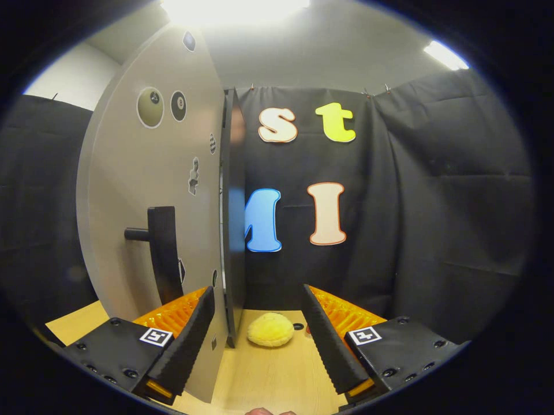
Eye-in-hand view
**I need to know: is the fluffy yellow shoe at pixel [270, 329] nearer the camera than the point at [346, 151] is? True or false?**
true

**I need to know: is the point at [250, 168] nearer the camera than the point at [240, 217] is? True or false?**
false

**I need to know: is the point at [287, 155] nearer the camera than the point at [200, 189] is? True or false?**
false

